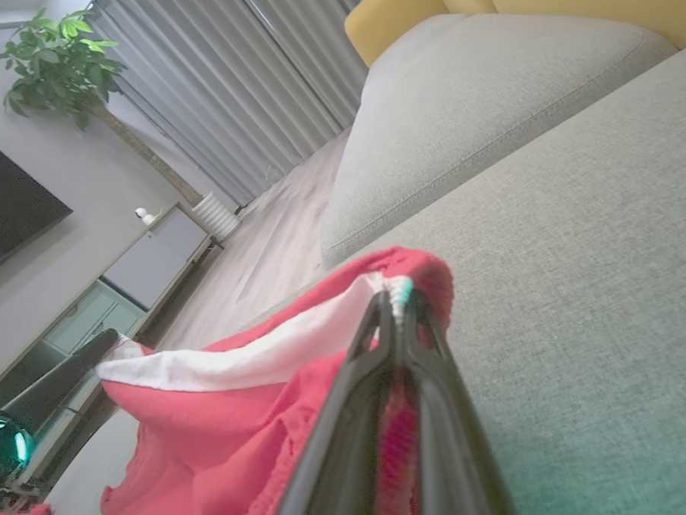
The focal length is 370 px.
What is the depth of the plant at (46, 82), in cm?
256.2
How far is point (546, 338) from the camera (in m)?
0.161
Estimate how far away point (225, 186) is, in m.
3.873
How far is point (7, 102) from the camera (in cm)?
237.9
